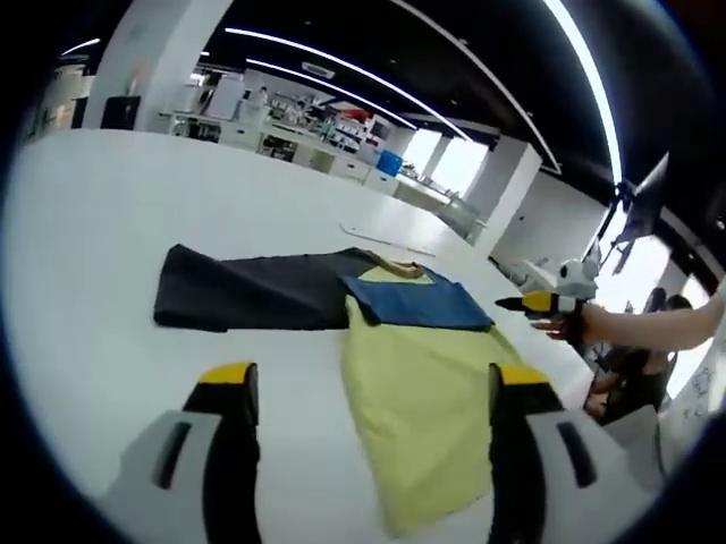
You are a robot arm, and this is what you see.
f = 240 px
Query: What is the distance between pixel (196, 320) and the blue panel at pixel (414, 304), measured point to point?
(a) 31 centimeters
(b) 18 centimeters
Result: (a)
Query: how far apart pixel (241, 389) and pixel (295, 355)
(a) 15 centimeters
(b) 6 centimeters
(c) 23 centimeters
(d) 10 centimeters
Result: (a)
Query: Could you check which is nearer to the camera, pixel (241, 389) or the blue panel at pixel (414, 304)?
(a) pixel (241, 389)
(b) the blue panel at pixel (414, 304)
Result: (a)
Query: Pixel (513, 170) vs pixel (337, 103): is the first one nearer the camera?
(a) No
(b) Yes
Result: (b)
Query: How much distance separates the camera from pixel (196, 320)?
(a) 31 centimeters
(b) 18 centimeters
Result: (b)
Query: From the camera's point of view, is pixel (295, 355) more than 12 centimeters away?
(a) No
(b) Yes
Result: (b)
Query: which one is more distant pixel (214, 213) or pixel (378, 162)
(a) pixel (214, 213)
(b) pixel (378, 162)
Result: (b)
